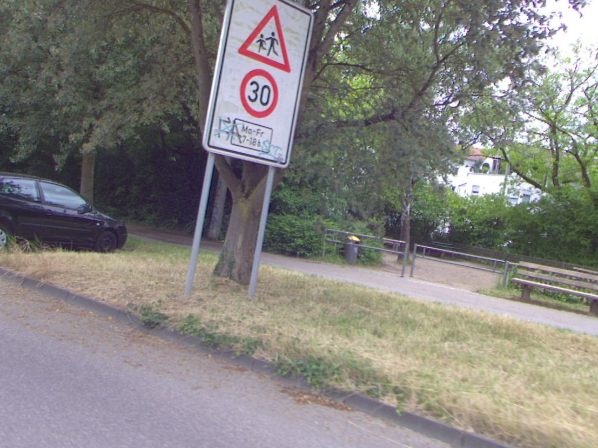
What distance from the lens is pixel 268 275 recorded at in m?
10.3

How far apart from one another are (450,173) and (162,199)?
45.5ft

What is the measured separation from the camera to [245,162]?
663 cm

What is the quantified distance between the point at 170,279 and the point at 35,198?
4.34m

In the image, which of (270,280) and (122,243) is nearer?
(270,280)

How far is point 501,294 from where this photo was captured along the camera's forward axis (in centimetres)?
1309

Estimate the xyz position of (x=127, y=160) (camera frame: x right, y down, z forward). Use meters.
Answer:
(-6.85, -2.47, 21.71)

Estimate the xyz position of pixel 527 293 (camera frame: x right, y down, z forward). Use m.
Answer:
(5.48, 1.61, 12.54)

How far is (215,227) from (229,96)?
12.0 m

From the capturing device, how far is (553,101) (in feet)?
26.3

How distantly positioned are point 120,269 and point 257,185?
2.44 meters

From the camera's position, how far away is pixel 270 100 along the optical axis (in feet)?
21.8

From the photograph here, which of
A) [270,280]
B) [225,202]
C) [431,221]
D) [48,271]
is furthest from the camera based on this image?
[431,221]

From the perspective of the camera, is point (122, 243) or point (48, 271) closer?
point (48, 271)

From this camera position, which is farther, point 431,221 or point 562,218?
point 431,221

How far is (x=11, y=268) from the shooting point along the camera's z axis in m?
7.77

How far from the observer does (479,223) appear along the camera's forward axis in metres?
35.3

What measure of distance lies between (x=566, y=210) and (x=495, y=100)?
72.2 ft

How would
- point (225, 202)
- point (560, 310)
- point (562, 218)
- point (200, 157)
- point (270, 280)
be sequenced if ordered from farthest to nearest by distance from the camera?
point (562, 218) > point (200, 157) > point (225, 202) > point (560, 310) > point (270, 280)

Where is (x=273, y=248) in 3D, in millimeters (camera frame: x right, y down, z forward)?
(-780, 716, 16835)

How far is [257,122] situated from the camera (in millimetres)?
6524

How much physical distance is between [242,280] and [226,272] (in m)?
0.26

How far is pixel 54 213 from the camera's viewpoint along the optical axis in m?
10.7
